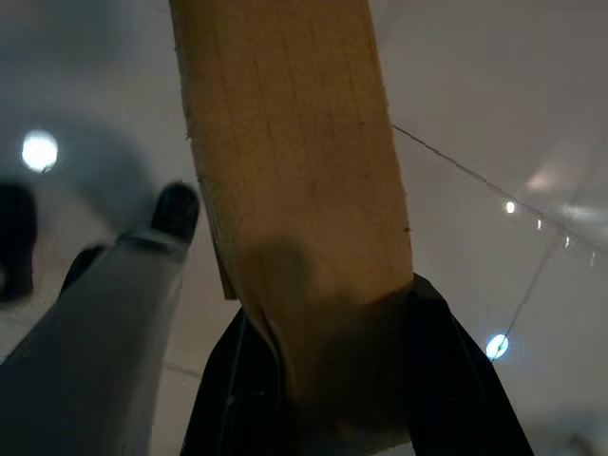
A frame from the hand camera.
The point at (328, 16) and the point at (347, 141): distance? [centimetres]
About 2.7 cm.

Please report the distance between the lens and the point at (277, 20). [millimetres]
I'd estimate 79 mm.

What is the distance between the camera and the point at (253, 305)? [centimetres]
Somewhere near 7.4 cm.

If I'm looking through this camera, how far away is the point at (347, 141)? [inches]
The point at (347, 141) sits about 3.3 in away.

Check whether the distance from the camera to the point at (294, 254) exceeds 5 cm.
Yes

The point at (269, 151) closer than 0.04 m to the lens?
No

